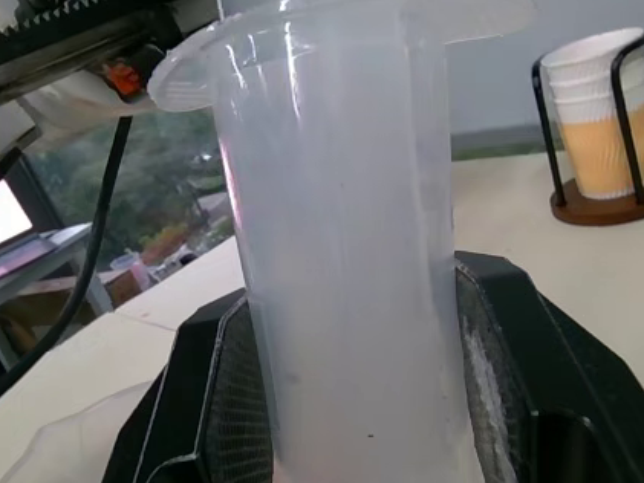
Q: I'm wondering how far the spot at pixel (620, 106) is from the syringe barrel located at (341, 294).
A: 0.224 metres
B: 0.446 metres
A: B: 0.446 metres
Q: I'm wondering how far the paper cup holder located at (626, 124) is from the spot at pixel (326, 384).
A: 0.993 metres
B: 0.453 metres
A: B: 0.453 metres
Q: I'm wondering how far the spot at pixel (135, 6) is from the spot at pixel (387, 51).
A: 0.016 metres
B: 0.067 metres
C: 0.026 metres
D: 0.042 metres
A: B: 0.067 metres
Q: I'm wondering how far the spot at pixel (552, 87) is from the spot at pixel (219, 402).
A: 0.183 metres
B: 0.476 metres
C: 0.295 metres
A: B: 0.476 metres
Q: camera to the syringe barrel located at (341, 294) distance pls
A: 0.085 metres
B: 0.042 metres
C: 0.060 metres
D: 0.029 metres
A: A: 0.085 metres
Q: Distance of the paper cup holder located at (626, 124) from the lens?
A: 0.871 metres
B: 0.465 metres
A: B: 0.465 metres
